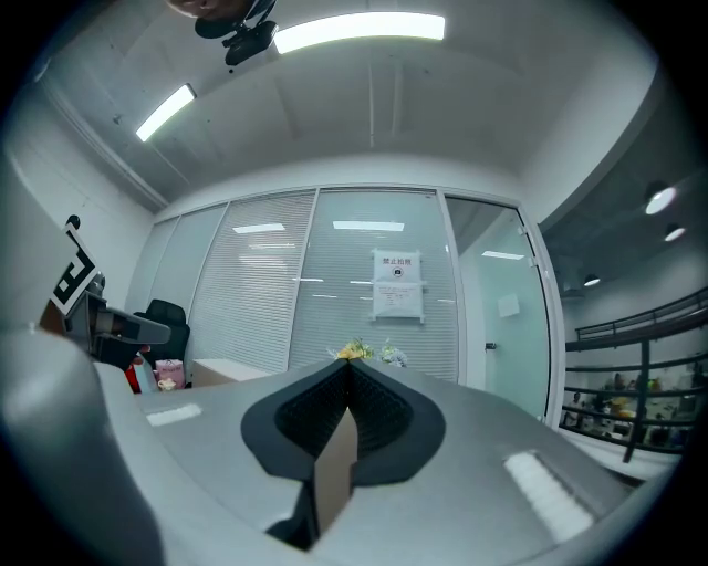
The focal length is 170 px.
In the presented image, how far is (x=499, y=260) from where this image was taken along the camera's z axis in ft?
4.801

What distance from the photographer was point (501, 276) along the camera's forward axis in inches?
56.41

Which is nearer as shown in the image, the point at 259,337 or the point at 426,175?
the point at 259,337

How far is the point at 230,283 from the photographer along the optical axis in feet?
3.986

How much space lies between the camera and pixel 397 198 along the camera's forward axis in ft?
4.281

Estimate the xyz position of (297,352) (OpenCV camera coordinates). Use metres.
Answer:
(-0.349, 0.476, 0.998)

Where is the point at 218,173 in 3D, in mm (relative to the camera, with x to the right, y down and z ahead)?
(-1991, -1581, 1868)

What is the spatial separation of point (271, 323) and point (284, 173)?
1.565 metres

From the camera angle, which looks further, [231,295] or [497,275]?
[497,275]

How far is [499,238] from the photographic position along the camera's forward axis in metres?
1.349

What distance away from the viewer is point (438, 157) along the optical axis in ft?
4.677

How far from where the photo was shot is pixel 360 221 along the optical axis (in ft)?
4.137

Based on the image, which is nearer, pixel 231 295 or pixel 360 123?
pixel 231 295

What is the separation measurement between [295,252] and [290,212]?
42.9 centimetres

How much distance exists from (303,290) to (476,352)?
2.202 m

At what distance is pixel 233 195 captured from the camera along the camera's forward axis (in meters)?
1.607

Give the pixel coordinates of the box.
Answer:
[225, 371]

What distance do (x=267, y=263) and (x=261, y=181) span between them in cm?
109.6
